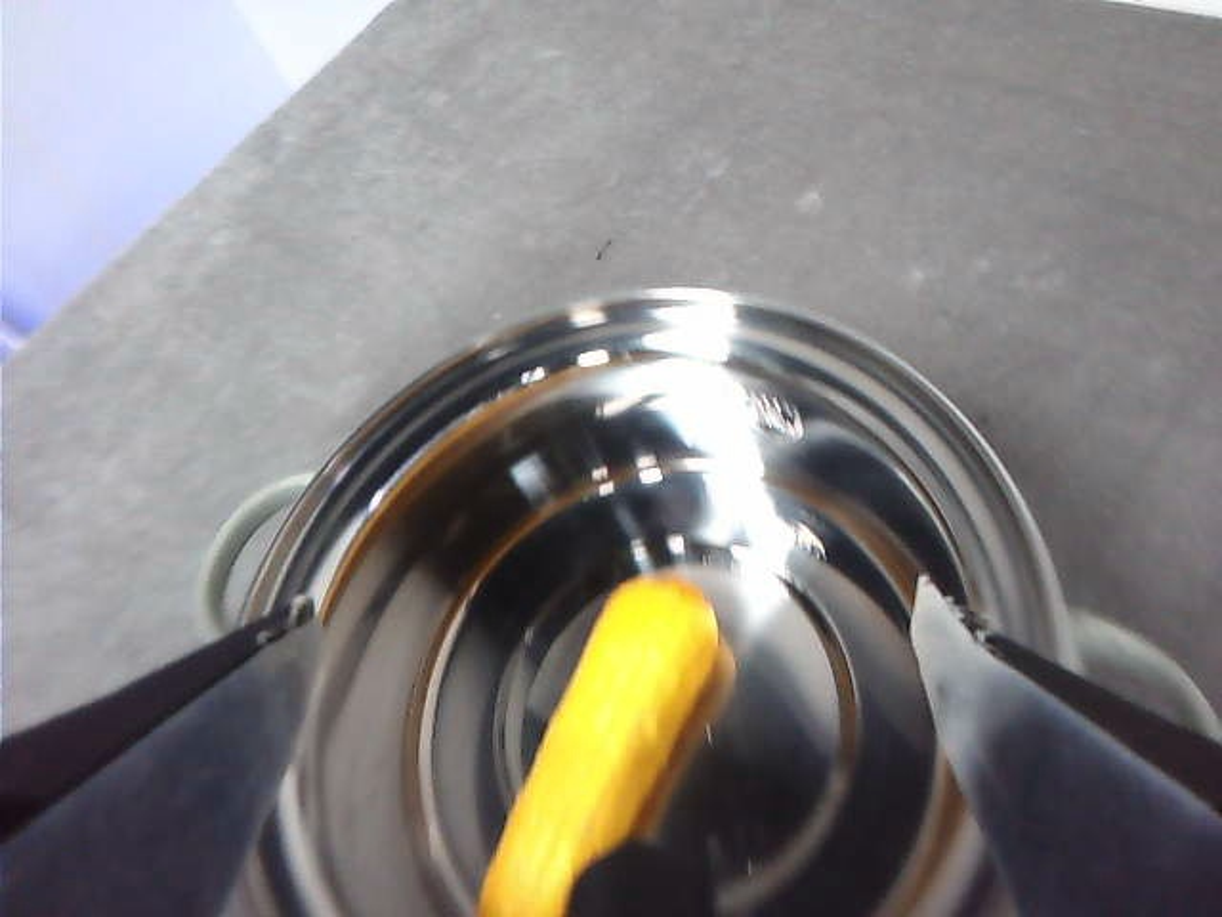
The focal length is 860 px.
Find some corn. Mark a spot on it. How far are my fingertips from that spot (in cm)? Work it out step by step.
Where the fingertips would meet: at (625, 621), depth: about 13.4 cm
Corn: at (613, 738), depth: about 27.5 cm
Ahead = object depth - fingertip depth = 27.5 - 13.4 = 14.1 cm
Right of the fingertips: about -0.4 cm
Down from the fingertips: about 6.5 cm
Straight-line distance = sqrt(ahead^2 + right^2 + down^2) = sqrt(14.1^2 + (-0.4)^2 + 6.5^2) = 15.5 cm
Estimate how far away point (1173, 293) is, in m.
0.394
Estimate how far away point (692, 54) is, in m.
0.571
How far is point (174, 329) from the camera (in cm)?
56.1
